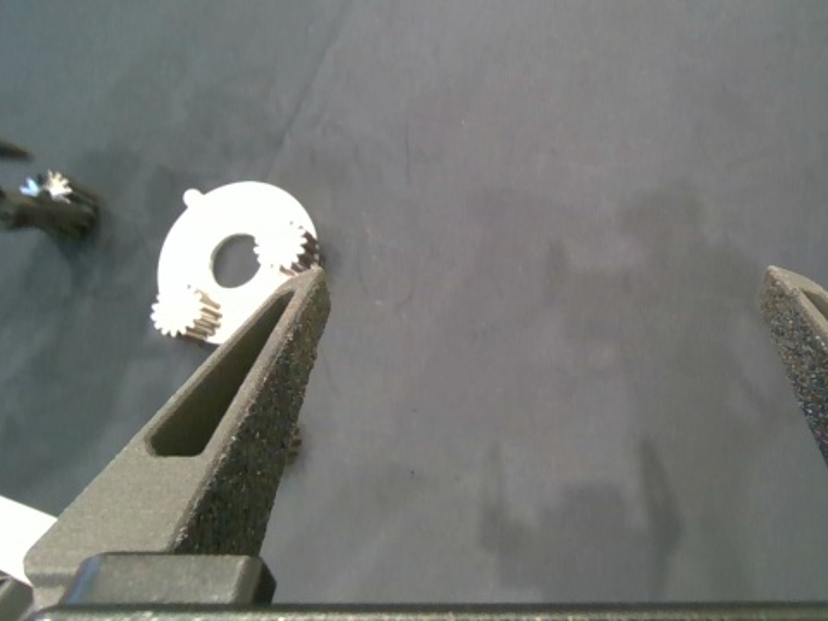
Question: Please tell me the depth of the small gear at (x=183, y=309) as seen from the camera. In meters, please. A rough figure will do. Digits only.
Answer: 0.42

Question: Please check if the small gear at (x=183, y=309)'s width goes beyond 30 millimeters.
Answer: yes

